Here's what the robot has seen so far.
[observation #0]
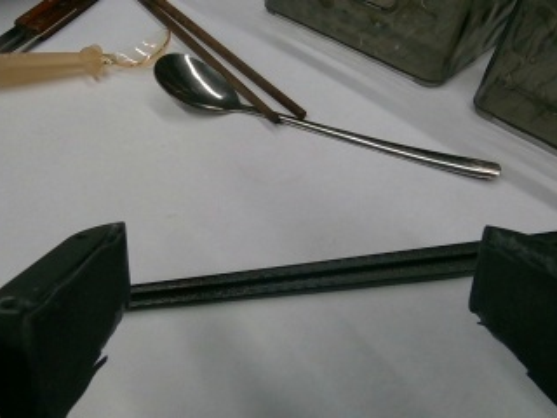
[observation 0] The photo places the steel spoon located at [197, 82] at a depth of 20.3 centimeters.
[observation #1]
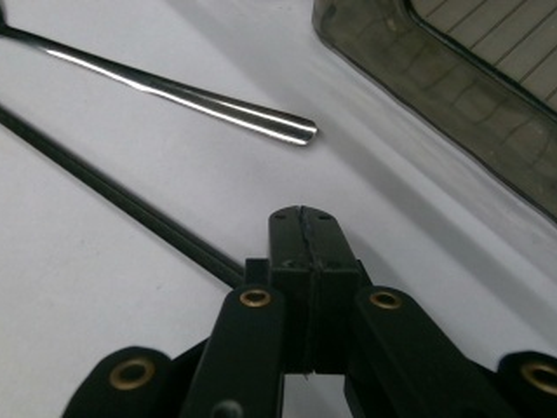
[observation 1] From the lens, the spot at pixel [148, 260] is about 11.2 centimeters away.
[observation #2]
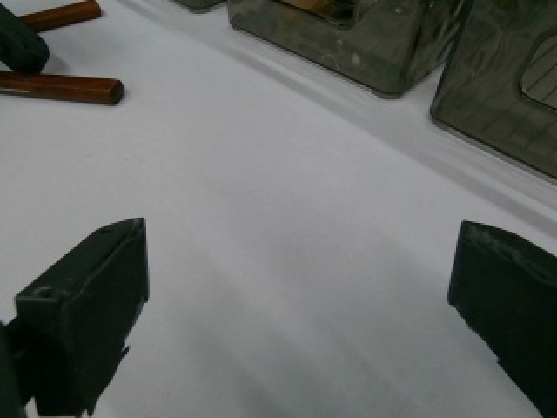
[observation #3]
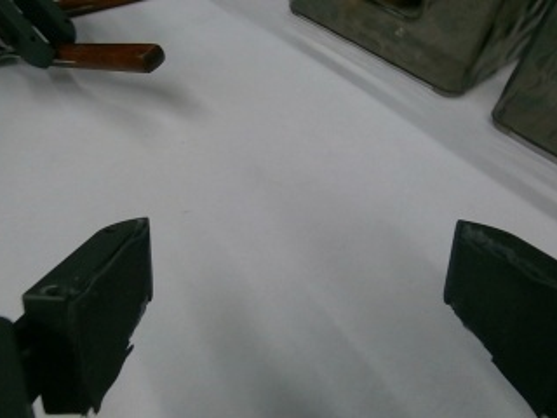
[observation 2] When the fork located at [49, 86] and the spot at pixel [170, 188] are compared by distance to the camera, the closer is the spot at pixel [170, 188].
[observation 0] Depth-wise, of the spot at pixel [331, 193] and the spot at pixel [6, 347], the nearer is the spot at pixel [6, 347].
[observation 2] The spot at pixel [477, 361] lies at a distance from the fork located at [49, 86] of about 25.7 centimeters.
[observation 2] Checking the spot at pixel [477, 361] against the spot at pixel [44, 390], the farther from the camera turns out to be the spot at pixel [477, 361].
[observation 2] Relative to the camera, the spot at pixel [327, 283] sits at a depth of 14.5 centimeters.
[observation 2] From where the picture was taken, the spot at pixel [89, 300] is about 6.4 centimeters away.
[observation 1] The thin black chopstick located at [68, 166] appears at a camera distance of 12.2 centimeters.
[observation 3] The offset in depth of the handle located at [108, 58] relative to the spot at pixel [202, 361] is 6.6 centimeters.
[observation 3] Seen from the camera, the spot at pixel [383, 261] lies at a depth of 15.4 centimeters.
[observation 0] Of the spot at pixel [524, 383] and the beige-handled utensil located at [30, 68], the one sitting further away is the beige-handled utensil located at [30, 68].
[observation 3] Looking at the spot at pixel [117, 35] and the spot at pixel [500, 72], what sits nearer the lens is the spot at pixel [500, 72].
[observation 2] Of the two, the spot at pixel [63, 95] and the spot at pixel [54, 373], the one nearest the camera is the spot at pixel [54, 373].
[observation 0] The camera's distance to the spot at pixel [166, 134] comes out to 19.9 centimeters.
